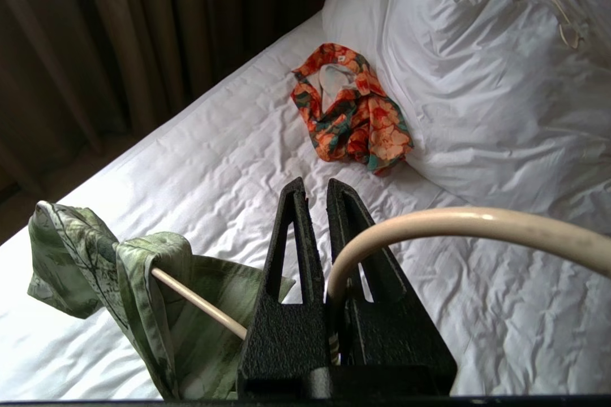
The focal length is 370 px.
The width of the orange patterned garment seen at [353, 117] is 22.3 centimetres.
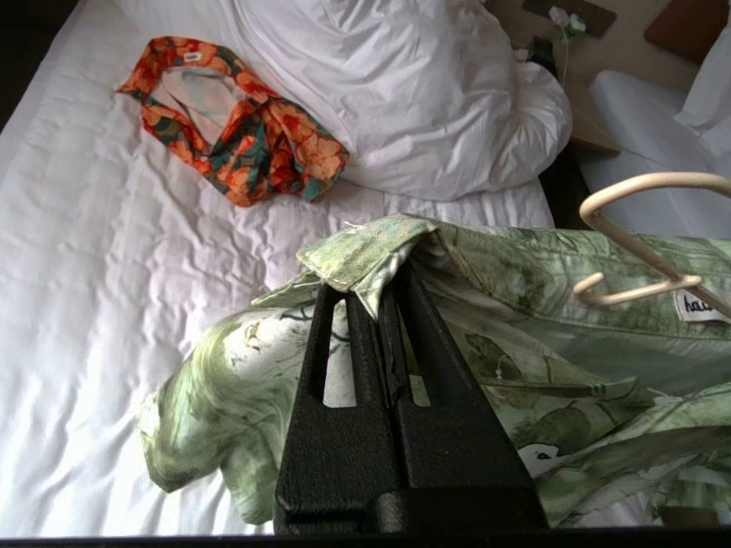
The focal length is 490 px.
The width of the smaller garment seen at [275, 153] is 21.0 centimetres.
